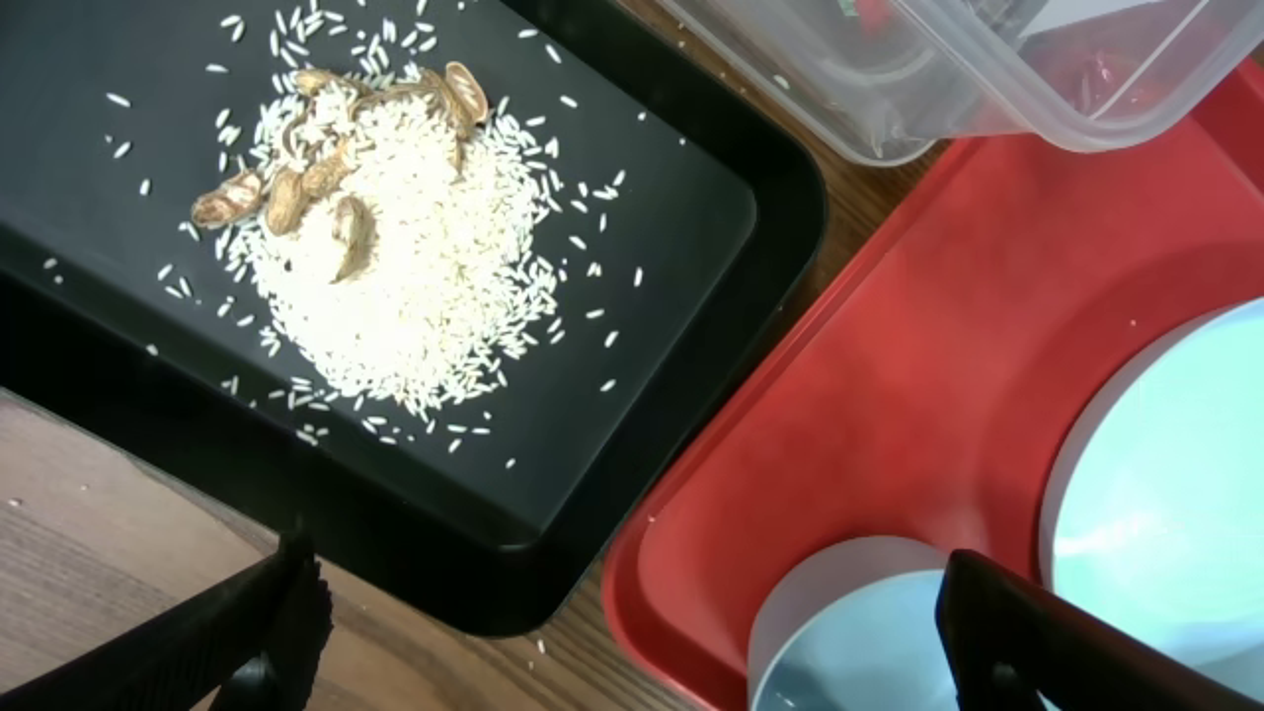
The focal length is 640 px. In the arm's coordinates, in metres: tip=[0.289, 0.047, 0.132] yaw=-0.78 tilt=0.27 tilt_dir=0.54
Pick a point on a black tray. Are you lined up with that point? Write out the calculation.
Black tray: at (476, 536)
Where the gripper would land: (605, 375)
Gap right in the picture ≈ -0.049 m
Gap up in the picture ≈ -0.063 m
Picture right, in the arm's axes = (cos(yaw), sin(yaw)) = (cos(-0.78), sin(-0.78)) = (0.711, -0.703)
Picture up, in the arm's axes = (-sin(yaw), cos(yaw)) = (0.703, 0.711)
Move = gap right * picture right + gap up * picture up = -0.049 * (0.711, -0.703) + (-0.063) * (0.703, 0.711) = (-0.079, -0.010) m
New position = tip + move = (0.289, 0.047) + (-0.079, -0.010) = (0.210, 0.037) m
Length of the move = sqrt((-0.079)^2 + (-0.010)^2) = 0.080 m
Lined up (within 0.02 m)? 0.080 >= 0.02, so no
